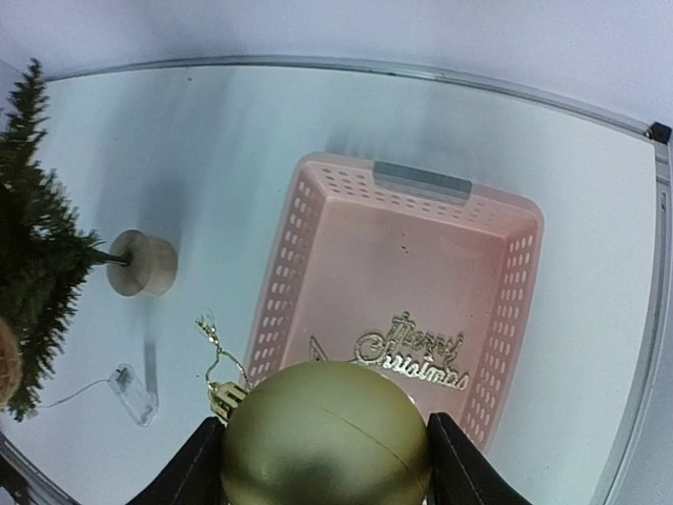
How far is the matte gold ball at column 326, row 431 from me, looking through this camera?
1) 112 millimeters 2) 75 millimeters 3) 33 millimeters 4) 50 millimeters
2) 75 millimeters

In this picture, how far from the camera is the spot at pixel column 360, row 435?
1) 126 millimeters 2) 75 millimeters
2) 75 millimeters

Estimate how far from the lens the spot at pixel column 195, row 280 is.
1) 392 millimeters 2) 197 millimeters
1) 392 millimeters

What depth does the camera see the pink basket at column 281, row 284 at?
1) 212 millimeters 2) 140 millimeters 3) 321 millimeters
3) 321 millimeters

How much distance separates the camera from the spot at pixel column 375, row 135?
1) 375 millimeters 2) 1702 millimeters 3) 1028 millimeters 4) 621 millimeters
1) 375 millimeters

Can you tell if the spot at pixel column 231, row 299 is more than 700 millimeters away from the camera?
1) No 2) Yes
1) No

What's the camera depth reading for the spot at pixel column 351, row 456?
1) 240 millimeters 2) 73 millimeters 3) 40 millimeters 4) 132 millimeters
2) 73 millimeters

